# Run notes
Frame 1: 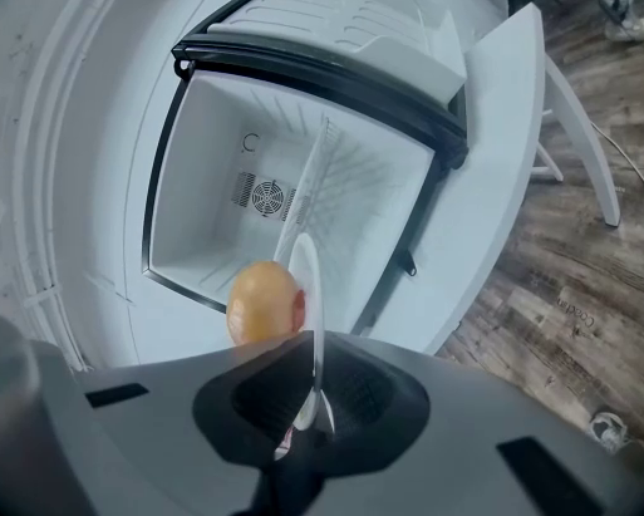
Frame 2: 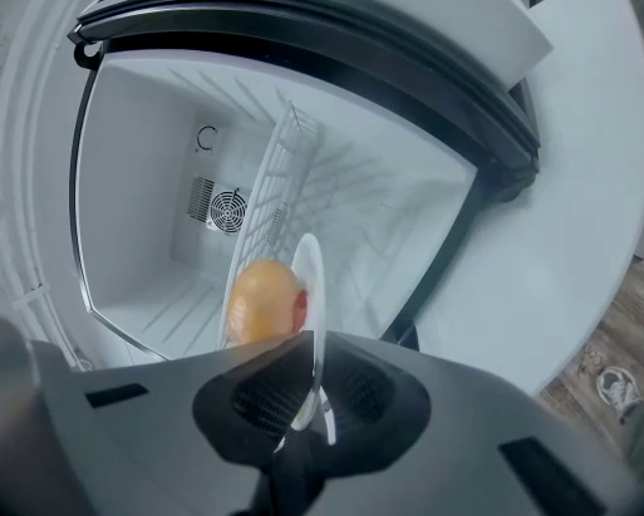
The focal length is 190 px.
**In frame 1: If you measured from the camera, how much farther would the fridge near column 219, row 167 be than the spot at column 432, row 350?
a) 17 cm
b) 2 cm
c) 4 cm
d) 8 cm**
a

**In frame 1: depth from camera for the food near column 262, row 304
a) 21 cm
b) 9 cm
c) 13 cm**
c

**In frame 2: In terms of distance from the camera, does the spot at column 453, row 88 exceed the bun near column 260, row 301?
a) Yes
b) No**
b

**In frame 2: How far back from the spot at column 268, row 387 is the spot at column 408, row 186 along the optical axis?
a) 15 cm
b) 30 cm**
a

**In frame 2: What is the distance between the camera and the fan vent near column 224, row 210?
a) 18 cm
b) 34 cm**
b

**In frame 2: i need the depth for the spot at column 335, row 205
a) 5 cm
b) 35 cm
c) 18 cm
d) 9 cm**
b

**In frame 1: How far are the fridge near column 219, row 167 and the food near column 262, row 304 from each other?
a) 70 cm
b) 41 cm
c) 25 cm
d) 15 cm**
b

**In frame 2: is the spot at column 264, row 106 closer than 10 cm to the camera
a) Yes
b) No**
b

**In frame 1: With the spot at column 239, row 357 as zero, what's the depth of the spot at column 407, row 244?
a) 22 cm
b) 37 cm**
a

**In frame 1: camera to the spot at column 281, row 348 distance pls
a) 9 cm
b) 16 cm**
a

